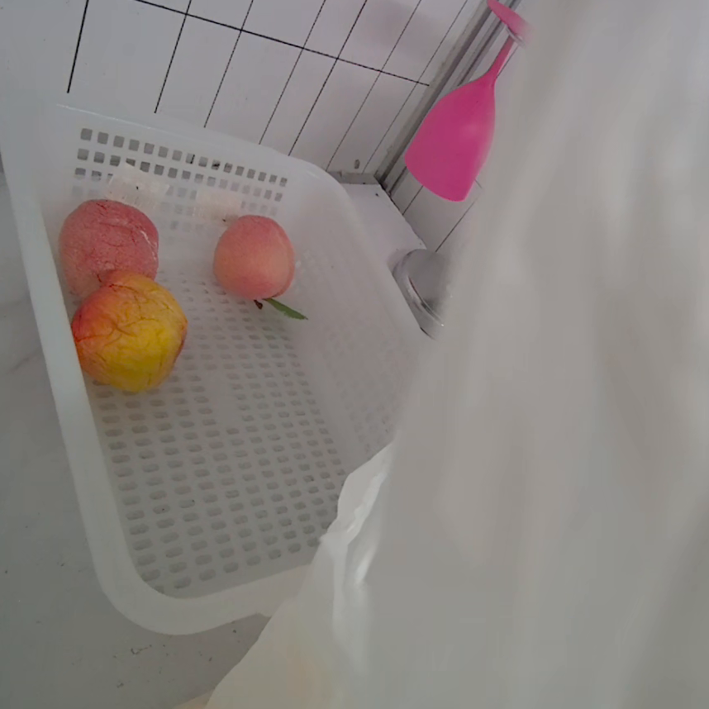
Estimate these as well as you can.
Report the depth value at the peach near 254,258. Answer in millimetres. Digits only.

469

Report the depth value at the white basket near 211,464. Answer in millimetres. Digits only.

398

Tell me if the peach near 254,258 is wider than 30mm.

yes

